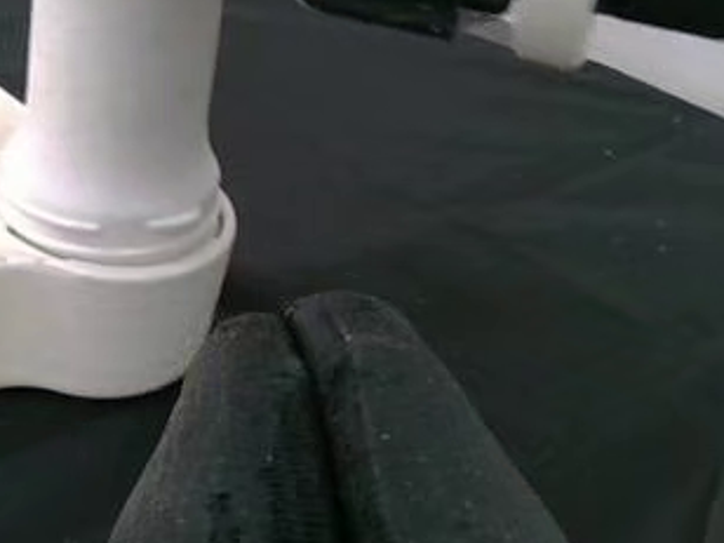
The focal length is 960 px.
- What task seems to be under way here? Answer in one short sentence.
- The gripper may be working with or assembling white tube-like parts, though the exact task isn't clear.
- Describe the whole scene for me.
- Two dark, rough-textured gripper fingers reach up from the bottom edge, pressed together over a dark, slightly creased surface. On the left, a thick white tube sits in a rounded white fitting. Along the top right there are blurry white and black parts.
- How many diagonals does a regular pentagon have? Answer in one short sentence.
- A regular pentagon has five diagonals.
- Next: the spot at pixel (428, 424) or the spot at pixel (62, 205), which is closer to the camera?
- The spot at pixel (428, 424), by the look of it.
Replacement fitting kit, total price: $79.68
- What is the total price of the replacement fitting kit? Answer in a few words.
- $79.68
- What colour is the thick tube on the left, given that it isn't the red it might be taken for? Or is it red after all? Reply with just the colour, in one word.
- White
